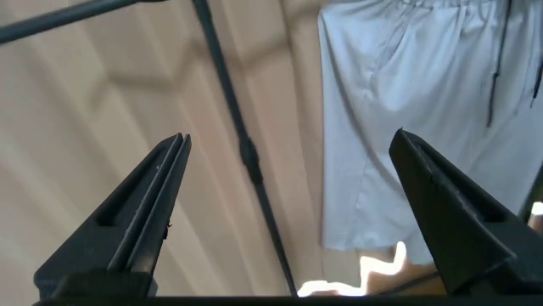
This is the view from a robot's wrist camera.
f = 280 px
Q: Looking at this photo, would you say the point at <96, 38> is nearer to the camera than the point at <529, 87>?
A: No
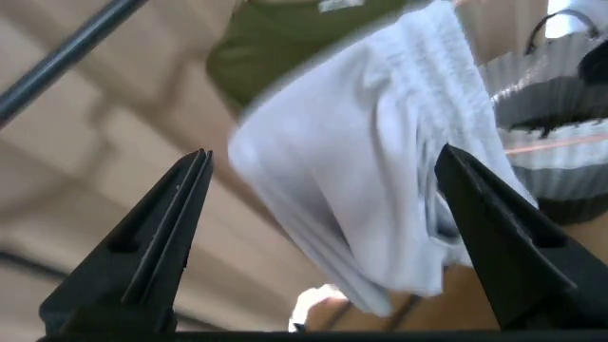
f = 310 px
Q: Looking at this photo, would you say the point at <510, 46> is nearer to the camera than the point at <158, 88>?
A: No
